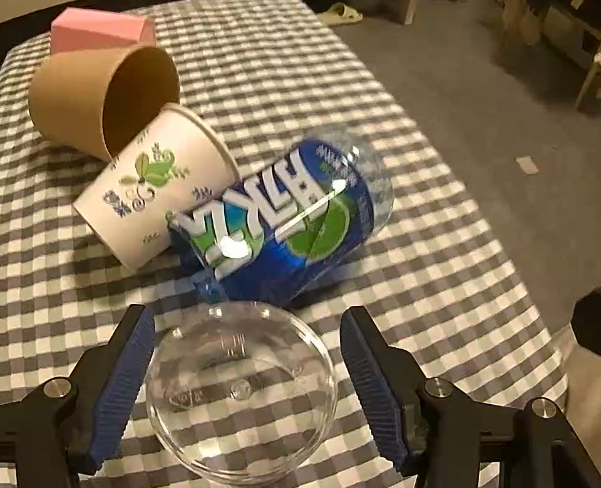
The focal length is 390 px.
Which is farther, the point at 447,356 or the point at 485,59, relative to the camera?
the point at 485,59

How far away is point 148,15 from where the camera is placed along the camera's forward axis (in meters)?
0.385

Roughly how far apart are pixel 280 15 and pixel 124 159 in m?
0.328

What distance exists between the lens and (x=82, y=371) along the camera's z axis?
78mm

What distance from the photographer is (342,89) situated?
33.3 cm

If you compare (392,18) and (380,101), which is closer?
(380,101)

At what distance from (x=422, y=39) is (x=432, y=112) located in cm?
55.9

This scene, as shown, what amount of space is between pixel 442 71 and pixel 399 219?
4.406 feet

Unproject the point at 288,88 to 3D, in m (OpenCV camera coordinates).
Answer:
(-0.008, -0.138, 0.324)

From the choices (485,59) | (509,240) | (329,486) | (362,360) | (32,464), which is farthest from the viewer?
(485,59)

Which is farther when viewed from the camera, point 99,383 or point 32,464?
point 99,383

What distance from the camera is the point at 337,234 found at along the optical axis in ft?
0.614

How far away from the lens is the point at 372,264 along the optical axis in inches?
9.44

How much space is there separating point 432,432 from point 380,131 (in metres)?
0.272

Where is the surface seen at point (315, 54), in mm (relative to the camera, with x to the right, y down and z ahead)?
(20, -194, 364)

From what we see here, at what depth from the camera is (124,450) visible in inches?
6.35

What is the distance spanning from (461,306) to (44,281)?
0.263 metres

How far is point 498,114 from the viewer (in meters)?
1.224

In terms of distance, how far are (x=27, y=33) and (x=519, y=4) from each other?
7.185 ft

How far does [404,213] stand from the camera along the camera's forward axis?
0.866 ft

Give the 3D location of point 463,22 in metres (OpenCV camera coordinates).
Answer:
(0.912, -1.135, 1.672)

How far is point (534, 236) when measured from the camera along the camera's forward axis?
0.944m

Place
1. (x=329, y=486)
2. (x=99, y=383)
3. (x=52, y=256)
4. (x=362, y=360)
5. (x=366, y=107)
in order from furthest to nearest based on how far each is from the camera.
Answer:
(x=366, y=107) → (x=52, y=256) → (x=329, y=486) → (x=362, y=360) → (x=99, y=383)
